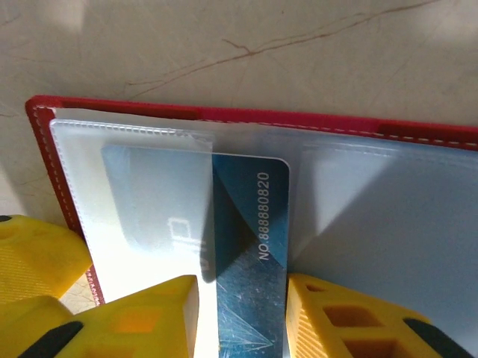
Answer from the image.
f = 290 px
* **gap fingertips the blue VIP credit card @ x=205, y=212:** 3.0 cm.
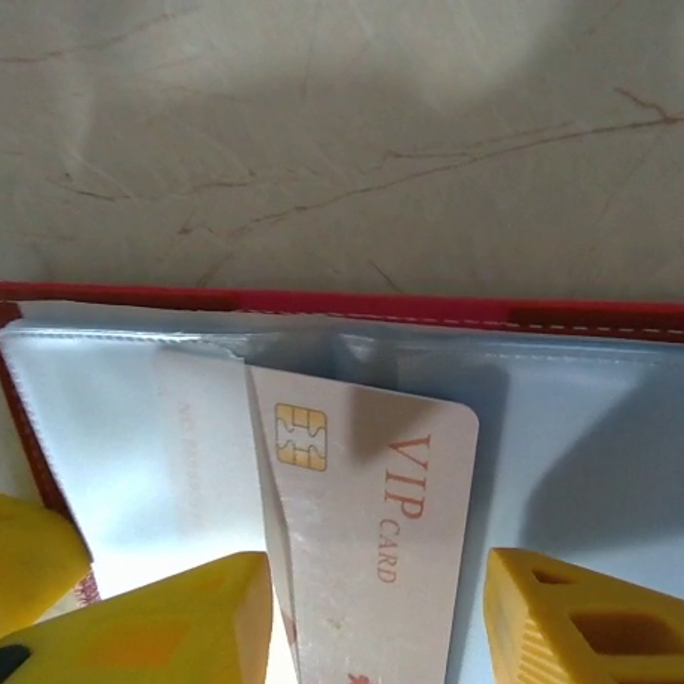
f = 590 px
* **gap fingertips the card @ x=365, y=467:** 1.8 cm.
